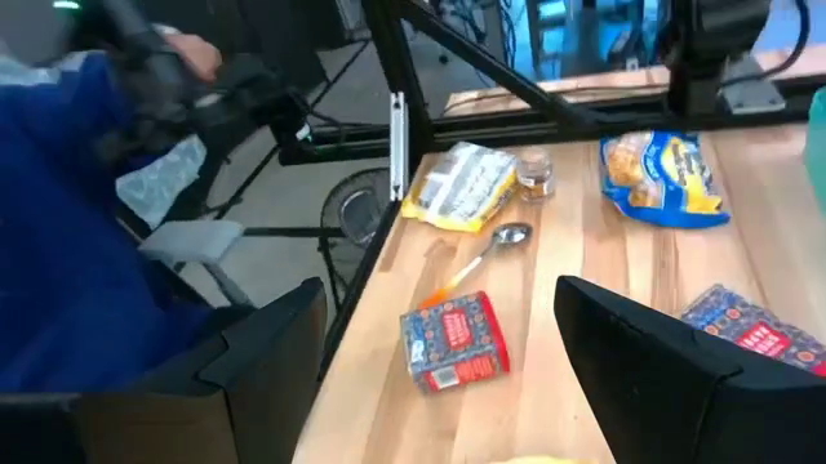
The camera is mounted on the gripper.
### wondering how long the small jar at (534, 168) is
Approximately 60mm

### Would the small jar at (534, 168) make it through a 80mm-wide passage?
Yes

### What's the minimum gripper opening that fits around the box at (452, 333)?
Approximately 81mm

### What's the spatial distance between the spoon at (511, 233) and the box at (452, 333)?
Approximately 157mm

